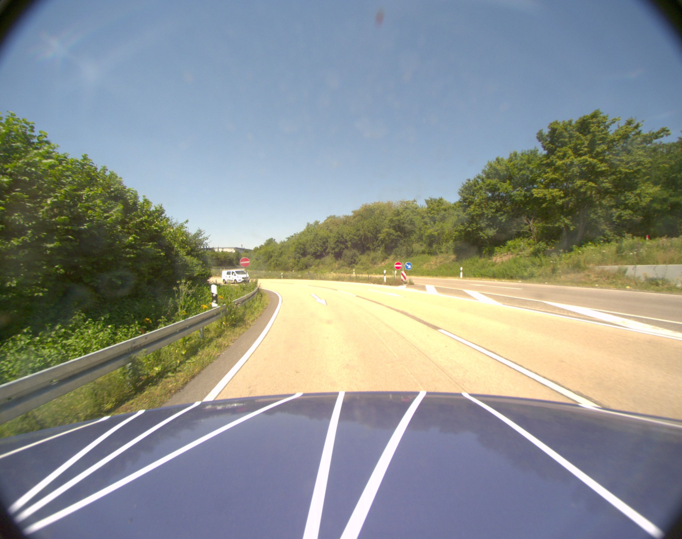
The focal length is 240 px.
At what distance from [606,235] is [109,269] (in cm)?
3040

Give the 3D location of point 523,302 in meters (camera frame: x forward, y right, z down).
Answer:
(9.43, 7.12, 1.19)

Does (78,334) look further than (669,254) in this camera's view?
No

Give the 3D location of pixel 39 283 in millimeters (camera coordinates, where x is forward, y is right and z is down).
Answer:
(4730, -5989, 217)

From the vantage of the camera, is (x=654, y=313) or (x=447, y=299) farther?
(x=447, y=299)

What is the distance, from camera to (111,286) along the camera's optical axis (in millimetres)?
7033

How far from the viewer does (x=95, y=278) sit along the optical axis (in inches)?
243

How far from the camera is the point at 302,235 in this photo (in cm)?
7906

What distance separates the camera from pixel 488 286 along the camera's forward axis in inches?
627

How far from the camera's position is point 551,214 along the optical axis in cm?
2413

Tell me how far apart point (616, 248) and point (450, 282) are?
986 centimetres

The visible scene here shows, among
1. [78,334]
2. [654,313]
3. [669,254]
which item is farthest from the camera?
[669,254]

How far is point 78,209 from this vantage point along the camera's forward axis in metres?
6.53

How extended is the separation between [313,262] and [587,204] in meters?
57.5

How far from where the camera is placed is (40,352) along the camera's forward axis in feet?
14.6

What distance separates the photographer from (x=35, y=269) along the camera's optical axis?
509cm

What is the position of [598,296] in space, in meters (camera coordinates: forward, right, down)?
(10.09, 10.80, 1.02)

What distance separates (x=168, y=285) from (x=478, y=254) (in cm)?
3238

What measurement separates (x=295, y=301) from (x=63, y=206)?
9009 millimetres

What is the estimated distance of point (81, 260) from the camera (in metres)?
6.40

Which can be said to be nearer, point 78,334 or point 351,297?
point 78,334

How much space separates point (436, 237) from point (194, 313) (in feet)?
126

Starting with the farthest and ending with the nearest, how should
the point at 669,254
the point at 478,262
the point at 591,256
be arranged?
the point at 478,262 → the point at 591,256 → the point at 669,254
